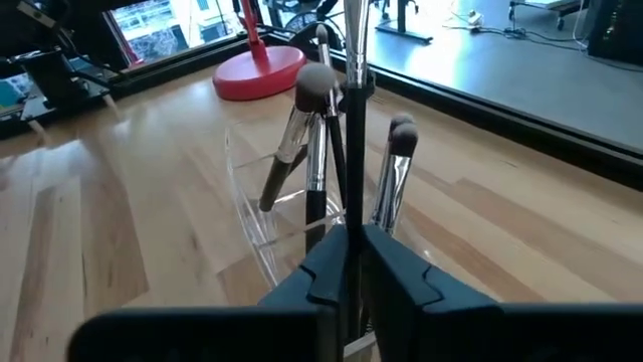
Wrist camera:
Depth estimate for pixel (354, 56), please. Report lengths in m.
=> 0.09m
The brush at (353, 111) is it farther from camera than pixel (599, 41)? True or false? Write 'missing' for anything that's not in the picture.
=> False
Pixel (538, 146): less than 0.7m from camera? True or false?
=> True
